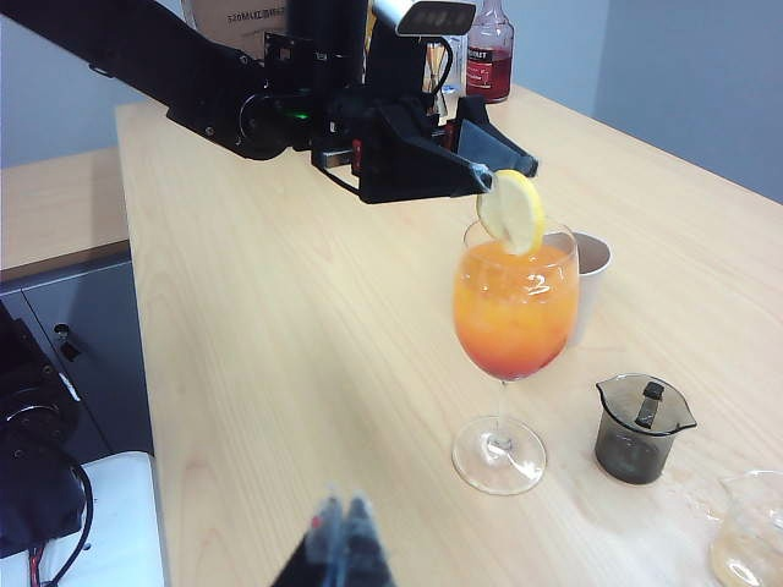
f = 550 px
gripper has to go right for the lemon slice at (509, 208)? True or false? true
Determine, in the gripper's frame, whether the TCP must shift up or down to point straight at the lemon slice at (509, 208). down
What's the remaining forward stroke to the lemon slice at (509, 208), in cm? 25.8 centimetres
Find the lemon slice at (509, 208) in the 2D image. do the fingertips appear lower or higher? lower
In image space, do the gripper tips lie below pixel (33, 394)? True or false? true
